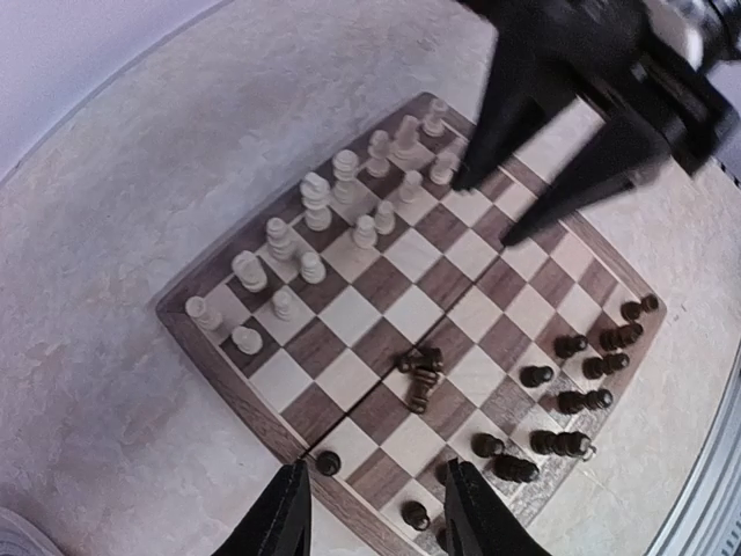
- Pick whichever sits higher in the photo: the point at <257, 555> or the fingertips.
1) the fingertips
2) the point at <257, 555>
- 1)
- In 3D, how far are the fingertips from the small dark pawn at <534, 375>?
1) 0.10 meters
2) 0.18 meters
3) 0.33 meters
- 2)
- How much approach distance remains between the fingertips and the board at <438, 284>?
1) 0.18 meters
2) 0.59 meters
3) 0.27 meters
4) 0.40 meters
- 1)
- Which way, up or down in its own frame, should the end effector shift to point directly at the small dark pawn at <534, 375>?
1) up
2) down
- 2)
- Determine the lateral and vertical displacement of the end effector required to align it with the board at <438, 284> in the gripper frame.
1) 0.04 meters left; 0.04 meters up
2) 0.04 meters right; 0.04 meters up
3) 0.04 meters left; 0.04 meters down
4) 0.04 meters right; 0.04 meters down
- 4)
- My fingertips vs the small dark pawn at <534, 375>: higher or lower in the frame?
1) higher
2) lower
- 2)
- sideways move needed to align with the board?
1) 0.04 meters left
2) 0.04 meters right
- 2)
